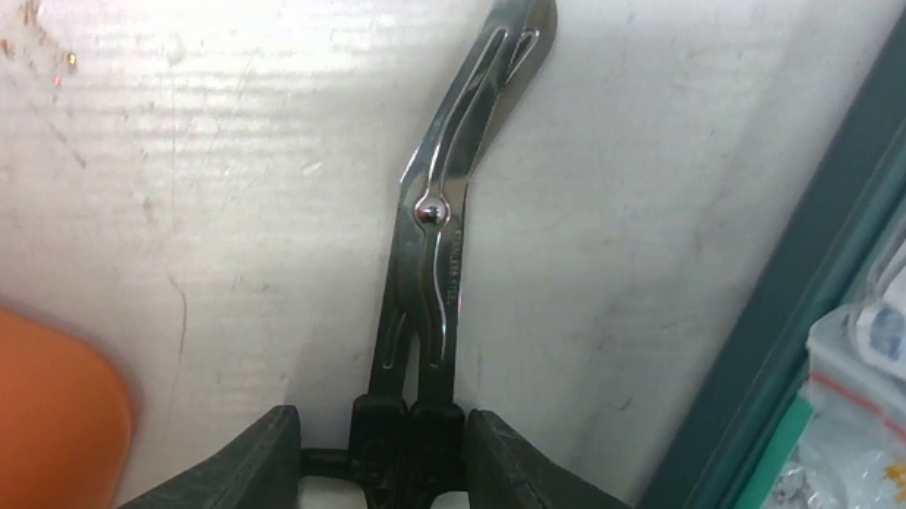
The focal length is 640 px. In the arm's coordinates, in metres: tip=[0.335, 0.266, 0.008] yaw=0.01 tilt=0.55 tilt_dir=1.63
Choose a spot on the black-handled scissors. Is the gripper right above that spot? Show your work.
Black-handled scissors: pixel (400, 458)
Where the gripper would land: (380, 422)
Error right in the picture ≈ 0.005 m
Error up in the picture ≈ -0.008 m
Picture right, in the arm's axes = (cos(yaw), sin(yaw)) = (cos(0.01), sin(0.01)) = (1.000, 0.010)
Picture up, in the arm's axes = (-sin(yaw), cos(yaw)) = (-0.010, 1.000)
Move = error right × picture right + error up × picture up = 0.005 × (1.000, 0.010) + (-0.008) × (-0.010, 1.000) = (0.005, -0.008) m
Target = tip + move = (0.335, 0.266) + (0.005, -0.008) = (0.340, 0.258) m
Distance to move = √(0.005² + (-0.008)²) = 0.009 m
Lined up (within 0.02 m)? 0.009 < 0.02, so yes
